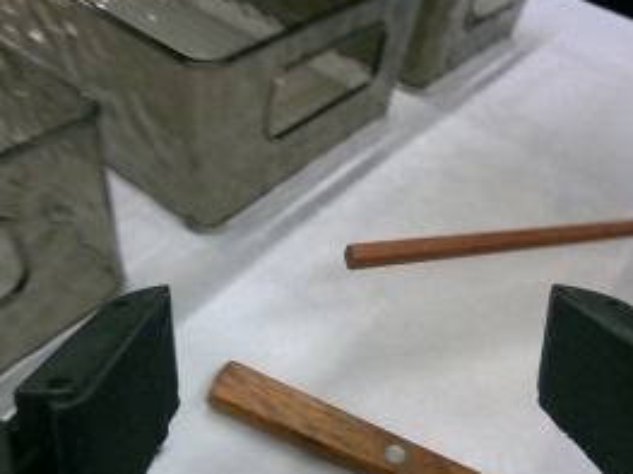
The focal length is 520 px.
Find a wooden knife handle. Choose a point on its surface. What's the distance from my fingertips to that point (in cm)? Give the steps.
Where the fingertips would meet: at (361, 314), depth ≈ 11.4 cm
Wooden knife handle: at (273, 405), depth ≈ 16.4 cm
Ahead = object depth − fingertip depth = 16.4 − 11.4 = 5.0 cm
Right of the fingertips ≈ -2.3 cm
Down from the fingertips ≈ 3.2 cm
Distance = √(ahead² + right² + down²) = √(5.0² + (-2.3)² + 3.2²) = 6.4 cm
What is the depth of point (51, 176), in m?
0.138
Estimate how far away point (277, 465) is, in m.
0.162
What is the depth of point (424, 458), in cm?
15.9
